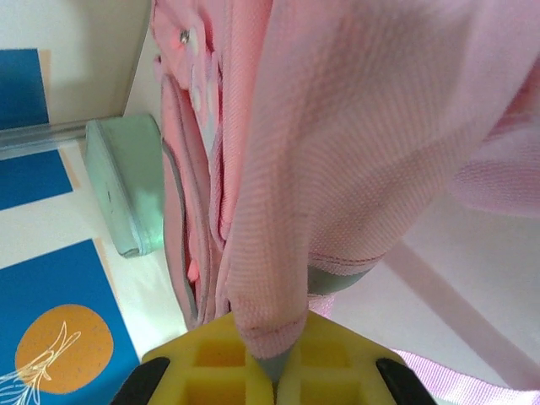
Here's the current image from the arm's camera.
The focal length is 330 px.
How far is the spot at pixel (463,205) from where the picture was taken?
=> Looks like 0.181 m.
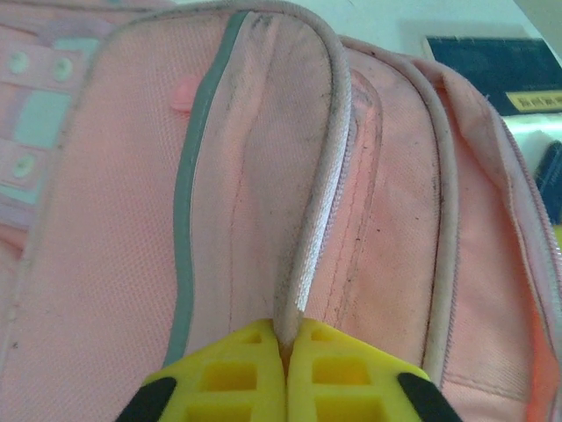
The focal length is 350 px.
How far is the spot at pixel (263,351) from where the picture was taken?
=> Looks like 0.073 m.
